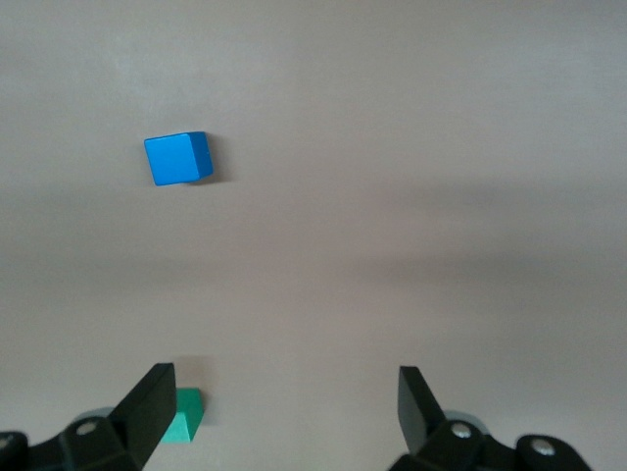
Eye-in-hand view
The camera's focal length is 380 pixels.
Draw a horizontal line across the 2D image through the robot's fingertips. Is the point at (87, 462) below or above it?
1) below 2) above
1) below
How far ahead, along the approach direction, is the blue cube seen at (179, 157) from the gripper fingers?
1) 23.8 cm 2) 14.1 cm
1) 23.8 cm
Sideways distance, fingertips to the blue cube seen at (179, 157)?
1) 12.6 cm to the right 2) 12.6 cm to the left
2) 12.6 cm to the left
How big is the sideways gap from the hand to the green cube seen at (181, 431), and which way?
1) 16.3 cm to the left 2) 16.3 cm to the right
1) 16.3 cm to the left
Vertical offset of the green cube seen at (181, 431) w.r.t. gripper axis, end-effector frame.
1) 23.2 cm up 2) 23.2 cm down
2) 23.2 cm down
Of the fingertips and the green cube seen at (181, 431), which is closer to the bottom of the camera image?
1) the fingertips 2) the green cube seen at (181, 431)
2) the green cube seen at (181, 431)
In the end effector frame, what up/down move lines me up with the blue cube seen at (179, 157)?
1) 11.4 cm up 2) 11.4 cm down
1) 11.4 cm up
